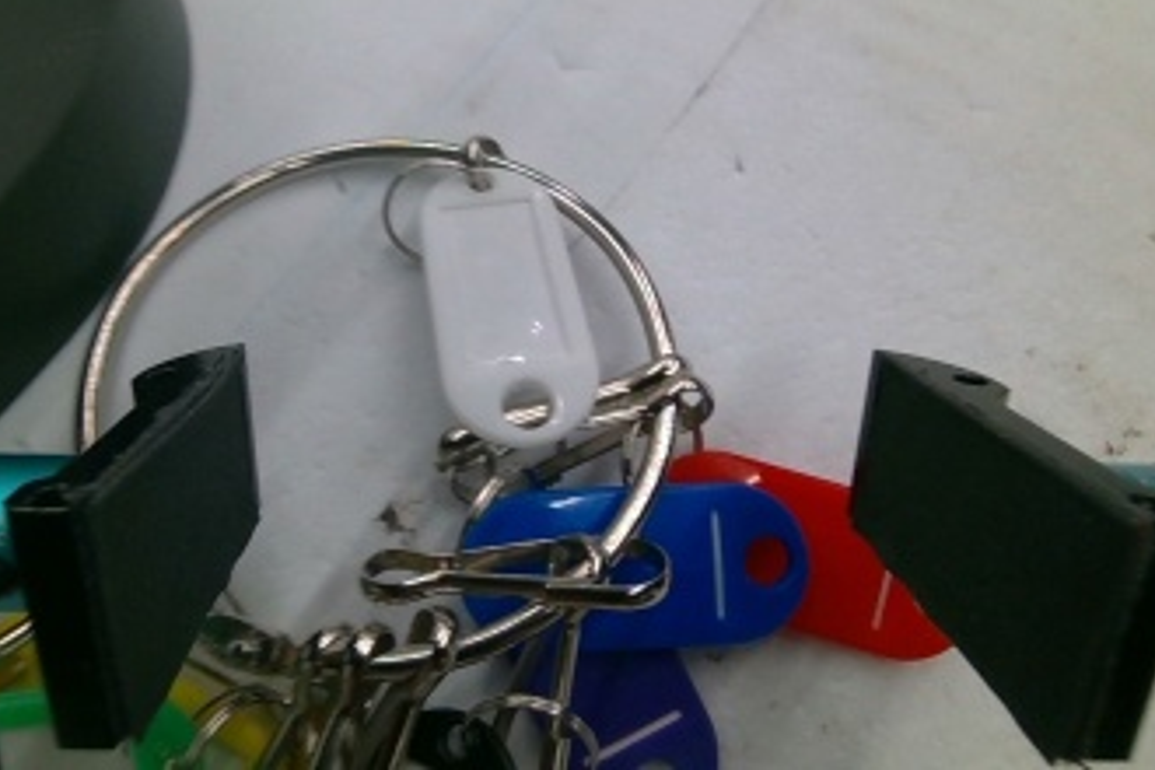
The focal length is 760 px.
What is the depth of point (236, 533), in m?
0.088
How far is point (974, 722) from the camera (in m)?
0.107
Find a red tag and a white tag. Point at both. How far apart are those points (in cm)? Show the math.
Red tag: at (859, 610), depth ~ 10.6 cm
White tag: at (519, 358), depth ~ 10.6 cm
Difference across the image ~ 5.9 cm
Depth difference = 10.6 - 10.6 = 0.0 cm
Straight-line distance = sqrt(difference across the image**2 + depth difference**2) = sqrt(5.9**2 + 0.0**2) = 5.9 cm
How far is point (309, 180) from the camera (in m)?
0.133
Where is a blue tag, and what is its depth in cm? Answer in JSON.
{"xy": [722, 530], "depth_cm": 10.3}
